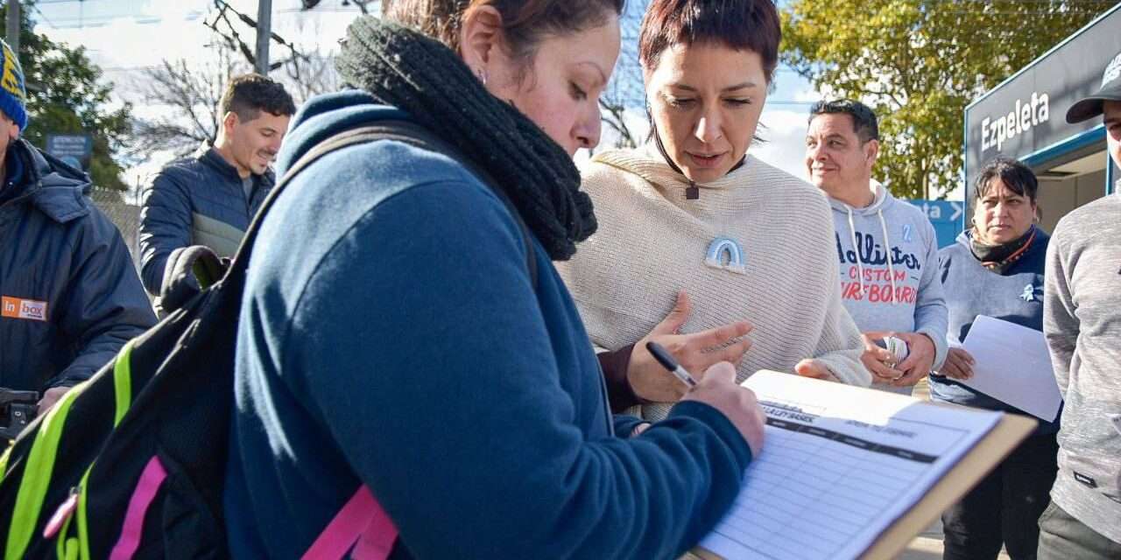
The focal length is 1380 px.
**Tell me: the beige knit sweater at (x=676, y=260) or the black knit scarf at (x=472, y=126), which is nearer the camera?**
black knit scarf

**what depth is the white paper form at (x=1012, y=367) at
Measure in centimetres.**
317.6

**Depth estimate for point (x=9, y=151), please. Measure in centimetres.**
223.8

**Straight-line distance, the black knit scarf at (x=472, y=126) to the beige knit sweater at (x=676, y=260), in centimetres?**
69.9

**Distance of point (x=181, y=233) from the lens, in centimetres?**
340.6

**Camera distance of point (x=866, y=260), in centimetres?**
307.9

